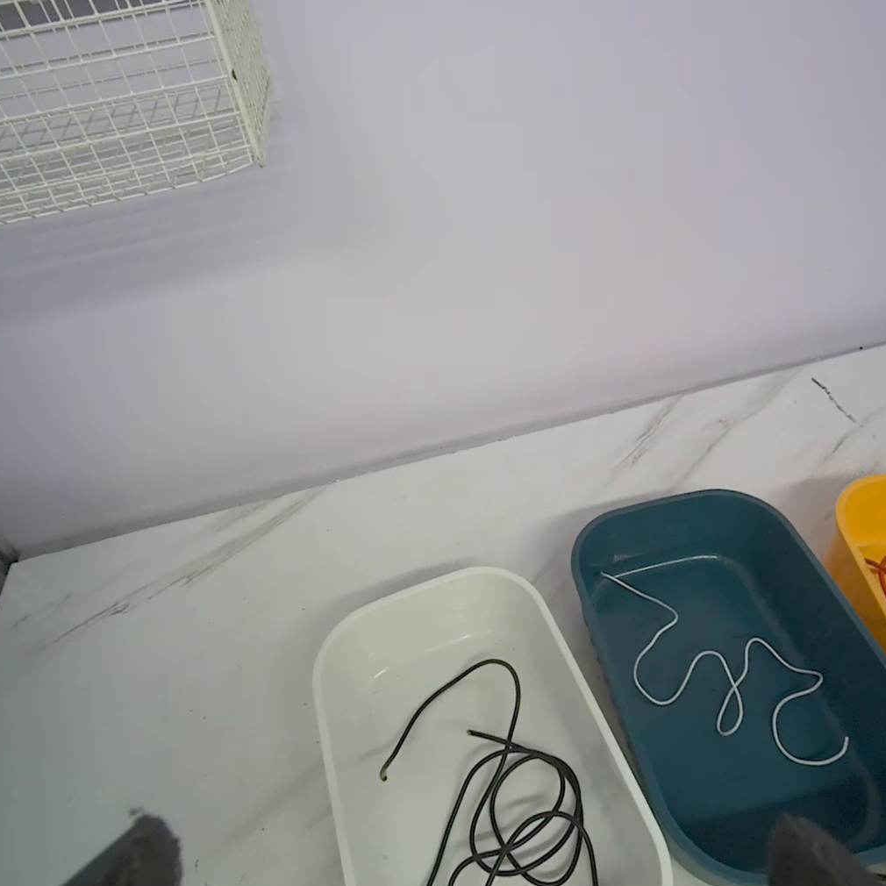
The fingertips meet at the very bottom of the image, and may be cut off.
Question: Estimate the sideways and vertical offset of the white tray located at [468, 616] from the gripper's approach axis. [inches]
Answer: Left: 0.1 inches, then down: 7.0 inches.

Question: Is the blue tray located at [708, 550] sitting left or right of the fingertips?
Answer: Right.

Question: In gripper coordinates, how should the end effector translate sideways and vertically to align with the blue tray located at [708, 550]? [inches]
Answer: Right: 7.6 inches, then down: 6.0 inches.

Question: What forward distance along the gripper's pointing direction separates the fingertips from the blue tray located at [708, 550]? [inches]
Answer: 14.1 inches.

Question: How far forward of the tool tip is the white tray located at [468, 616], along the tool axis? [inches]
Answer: 12.2 inches.

